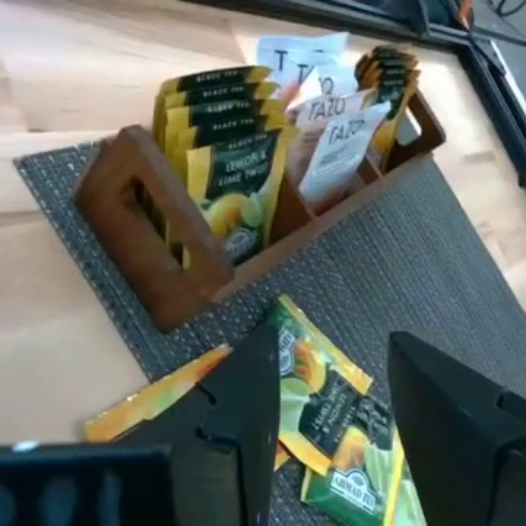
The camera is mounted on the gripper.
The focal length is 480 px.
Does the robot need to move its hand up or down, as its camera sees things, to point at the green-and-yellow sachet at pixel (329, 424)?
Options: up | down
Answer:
down
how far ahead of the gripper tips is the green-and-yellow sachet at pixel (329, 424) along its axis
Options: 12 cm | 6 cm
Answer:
12 cm
